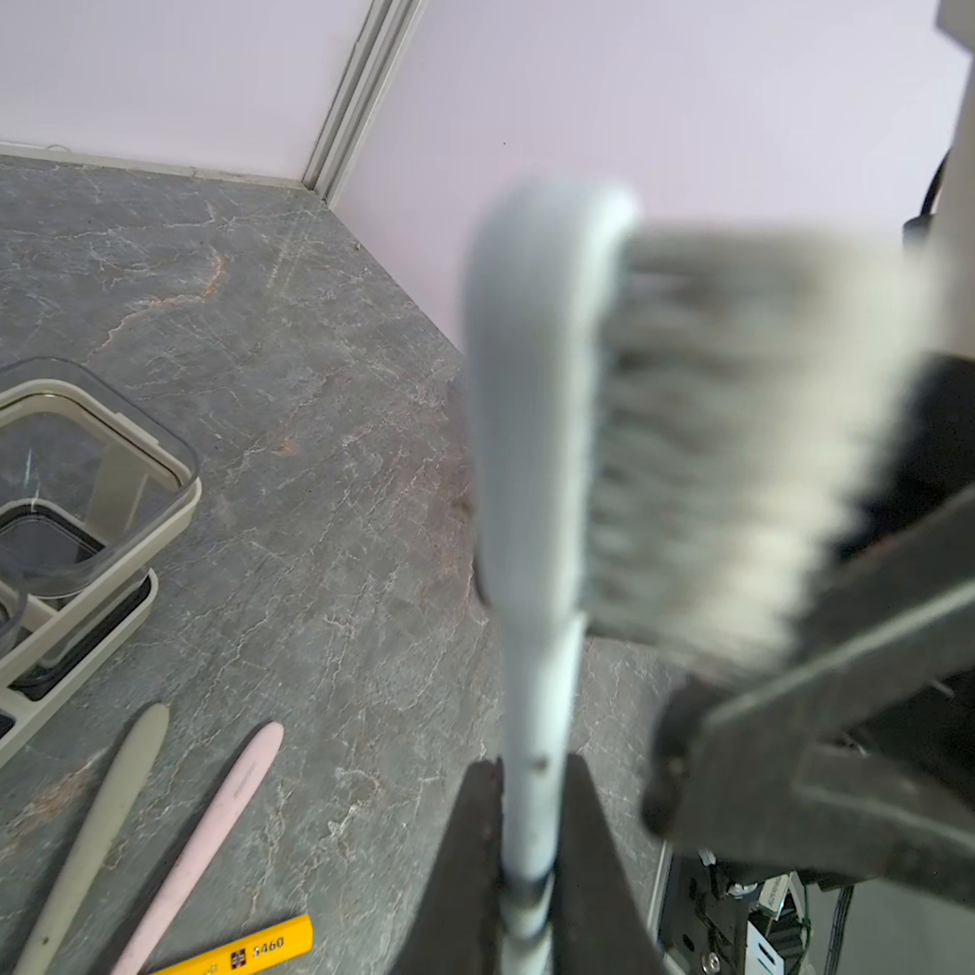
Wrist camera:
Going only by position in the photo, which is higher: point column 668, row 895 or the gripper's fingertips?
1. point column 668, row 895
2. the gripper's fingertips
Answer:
2. the gripper's fingertips
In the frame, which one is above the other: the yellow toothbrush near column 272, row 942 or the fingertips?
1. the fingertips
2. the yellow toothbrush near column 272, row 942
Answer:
1. the fingertips
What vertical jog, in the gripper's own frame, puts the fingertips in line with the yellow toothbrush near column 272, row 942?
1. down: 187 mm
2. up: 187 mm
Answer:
1. down: 187 mm
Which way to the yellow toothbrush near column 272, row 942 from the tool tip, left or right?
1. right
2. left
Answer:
2. left
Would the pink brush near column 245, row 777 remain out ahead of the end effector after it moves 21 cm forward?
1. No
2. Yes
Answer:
1. No
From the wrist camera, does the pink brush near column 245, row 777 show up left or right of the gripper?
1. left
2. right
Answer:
1. left
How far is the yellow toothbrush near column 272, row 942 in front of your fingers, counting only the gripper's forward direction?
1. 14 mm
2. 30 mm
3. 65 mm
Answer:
3. 65 mm
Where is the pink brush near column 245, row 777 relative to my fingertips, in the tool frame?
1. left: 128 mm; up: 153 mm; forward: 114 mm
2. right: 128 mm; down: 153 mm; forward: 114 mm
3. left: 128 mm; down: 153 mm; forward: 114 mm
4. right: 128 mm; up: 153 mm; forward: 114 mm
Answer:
3. left: 128 mm; down: 153 mm; forward: 114 mm
